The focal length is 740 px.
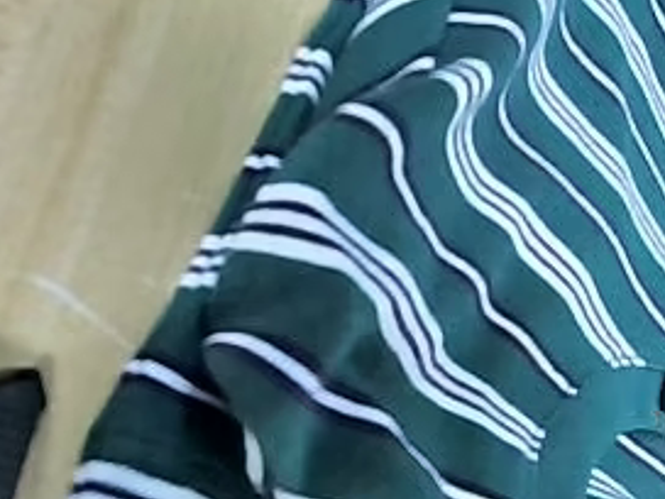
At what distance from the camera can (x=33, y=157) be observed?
0.108 m

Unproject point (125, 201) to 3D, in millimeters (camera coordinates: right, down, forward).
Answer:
(-32, -7, 116)

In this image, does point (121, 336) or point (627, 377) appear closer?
point (121, 336)

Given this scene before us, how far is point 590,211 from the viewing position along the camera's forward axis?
7.59 inches

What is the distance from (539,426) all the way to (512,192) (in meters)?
0.052

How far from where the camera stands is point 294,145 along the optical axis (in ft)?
0.440

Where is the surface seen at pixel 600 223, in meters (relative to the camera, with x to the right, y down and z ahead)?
(0.068, -0.006, 0.196)

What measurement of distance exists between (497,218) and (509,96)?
3.0 centimetres

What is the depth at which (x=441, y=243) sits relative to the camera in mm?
149

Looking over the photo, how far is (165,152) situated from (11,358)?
0.136 ft

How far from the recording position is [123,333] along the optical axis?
4.36 inches

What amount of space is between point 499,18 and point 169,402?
11.4 cm

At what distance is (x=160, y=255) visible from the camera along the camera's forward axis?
117 mm

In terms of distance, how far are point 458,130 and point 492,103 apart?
0.055ft

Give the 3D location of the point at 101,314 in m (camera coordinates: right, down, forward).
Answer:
(-0.035, 0.010, 0.109)

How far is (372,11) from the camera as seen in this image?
153 mm

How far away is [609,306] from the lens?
194 millimetres

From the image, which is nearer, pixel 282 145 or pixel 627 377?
pixel 282 145

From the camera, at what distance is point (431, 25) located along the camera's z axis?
16.0 centimetres

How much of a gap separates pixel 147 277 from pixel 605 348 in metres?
0.124
